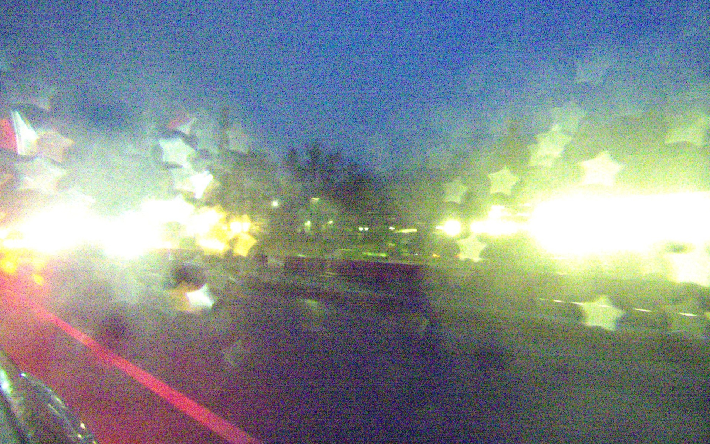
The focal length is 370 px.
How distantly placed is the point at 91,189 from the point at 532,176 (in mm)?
66620

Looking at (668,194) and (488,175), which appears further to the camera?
(668,194)

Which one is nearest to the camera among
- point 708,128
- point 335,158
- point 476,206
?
point 708,128

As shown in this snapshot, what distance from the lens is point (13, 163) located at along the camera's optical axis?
3.20m

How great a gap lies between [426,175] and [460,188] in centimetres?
779

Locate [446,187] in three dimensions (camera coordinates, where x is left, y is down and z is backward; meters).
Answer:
(-13.04, -4.31, -49.38)

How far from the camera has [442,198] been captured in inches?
2009

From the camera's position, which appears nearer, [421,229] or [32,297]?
[32,297]

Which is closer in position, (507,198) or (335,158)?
(507,198)

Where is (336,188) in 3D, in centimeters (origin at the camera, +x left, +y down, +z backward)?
(267, -637, -7563)

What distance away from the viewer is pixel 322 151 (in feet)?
242

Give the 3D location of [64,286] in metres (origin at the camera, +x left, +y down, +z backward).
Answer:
(7.65, 1.73, -9.92)

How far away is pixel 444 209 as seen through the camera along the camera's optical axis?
156 feet

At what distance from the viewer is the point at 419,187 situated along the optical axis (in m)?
51.5

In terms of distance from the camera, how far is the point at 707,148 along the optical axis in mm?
29511

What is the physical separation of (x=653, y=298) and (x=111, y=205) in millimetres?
73303

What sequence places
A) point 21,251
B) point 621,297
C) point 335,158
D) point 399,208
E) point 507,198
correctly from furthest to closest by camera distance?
point 335,158 > point 399,208 > point 507,198 > point 21,251 > point 621,297

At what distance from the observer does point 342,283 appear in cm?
2025

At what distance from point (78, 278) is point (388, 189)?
1960 inches

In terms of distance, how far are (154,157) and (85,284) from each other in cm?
934

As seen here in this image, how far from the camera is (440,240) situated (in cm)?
4923

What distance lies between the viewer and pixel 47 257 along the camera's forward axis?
69.2 ft

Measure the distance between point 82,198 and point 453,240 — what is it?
5947cm
